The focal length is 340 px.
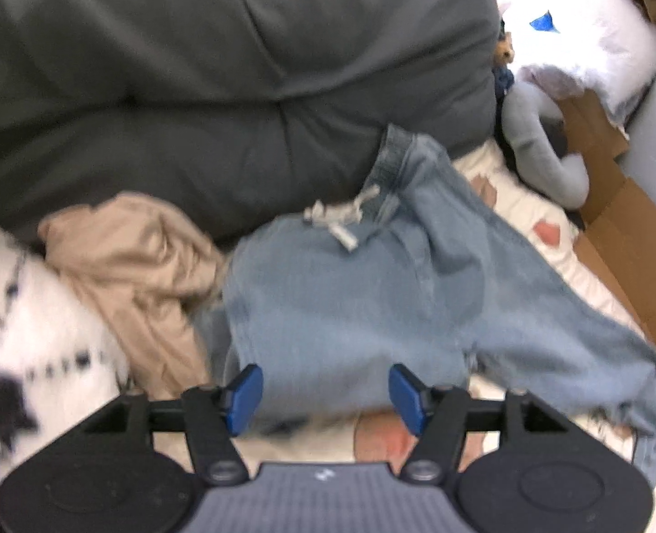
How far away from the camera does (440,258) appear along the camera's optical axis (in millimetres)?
450

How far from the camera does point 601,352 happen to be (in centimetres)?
43.7

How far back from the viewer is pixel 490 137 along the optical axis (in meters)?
0.597

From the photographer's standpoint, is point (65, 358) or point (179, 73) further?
point (179, 73)

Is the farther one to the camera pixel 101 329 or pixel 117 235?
pixel 117 235

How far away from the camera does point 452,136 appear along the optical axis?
54.2 cm

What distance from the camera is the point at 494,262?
499 millimetres

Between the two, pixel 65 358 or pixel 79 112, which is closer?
pixel 65 358

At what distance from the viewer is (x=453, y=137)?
0.544 meters

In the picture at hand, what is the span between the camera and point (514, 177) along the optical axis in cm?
59.3

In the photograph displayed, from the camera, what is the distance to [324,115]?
42.1cm

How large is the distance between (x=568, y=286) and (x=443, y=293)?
0.290 metres

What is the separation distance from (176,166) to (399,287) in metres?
0.302

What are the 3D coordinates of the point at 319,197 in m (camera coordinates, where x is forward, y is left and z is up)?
(0.486, 0.012, 0.101)

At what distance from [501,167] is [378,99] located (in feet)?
1.058

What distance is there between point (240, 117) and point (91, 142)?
179 millimetres

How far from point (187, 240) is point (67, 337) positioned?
0.198 metres

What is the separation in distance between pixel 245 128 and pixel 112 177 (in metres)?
0.168

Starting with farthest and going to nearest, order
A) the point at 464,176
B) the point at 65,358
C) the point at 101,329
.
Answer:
1. the point at 464,176
2. the point at 101,329
3. the point at 65,358

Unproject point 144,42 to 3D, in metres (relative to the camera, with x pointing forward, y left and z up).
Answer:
(0.242, 0.181, 0.228)

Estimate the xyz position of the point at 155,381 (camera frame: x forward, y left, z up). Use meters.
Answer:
(0.296, 0.177, -0.115)

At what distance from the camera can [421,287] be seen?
42.3 centimetres

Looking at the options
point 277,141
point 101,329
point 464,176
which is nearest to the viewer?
point 101,329
